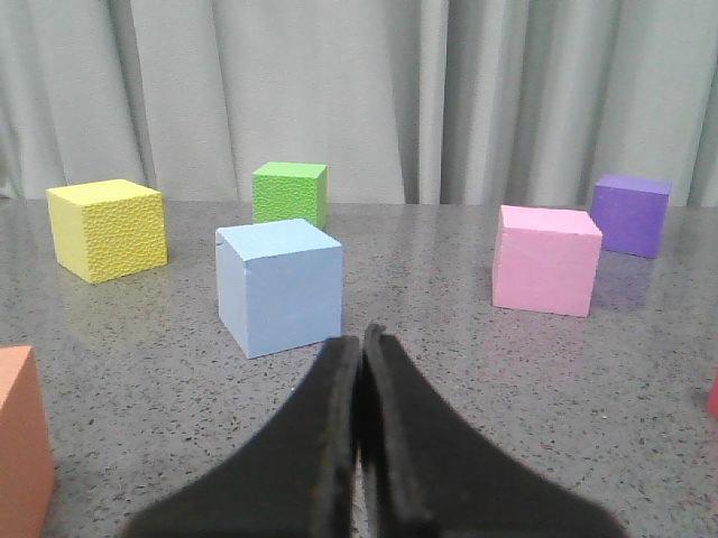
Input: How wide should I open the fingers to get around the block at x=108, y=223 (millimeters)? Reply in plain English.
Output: About 81 mm.
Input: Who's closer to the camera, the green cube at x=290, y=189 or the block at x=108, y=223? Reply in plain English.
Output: That would be the block.
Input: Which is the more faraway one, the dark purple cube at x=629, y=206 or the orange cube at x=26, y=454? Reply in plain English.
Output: Probably the dark purple cube.
